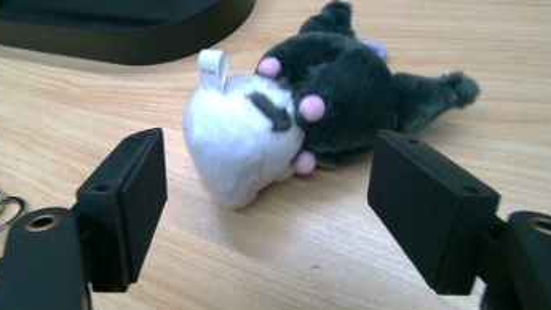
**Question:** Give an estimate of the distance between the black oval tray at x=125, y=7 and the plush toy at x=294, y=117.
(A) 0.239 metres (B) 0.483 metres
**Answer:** A

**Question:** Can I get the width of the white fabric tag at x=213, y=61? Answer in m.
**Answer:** 0.011 metres

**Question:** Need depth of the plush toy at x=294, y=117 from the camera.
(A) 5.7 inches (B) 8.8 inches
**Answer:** A

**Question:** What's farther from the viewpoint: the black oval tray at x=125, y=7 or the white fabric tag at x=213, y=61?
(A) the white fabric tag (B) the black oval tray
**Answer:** B

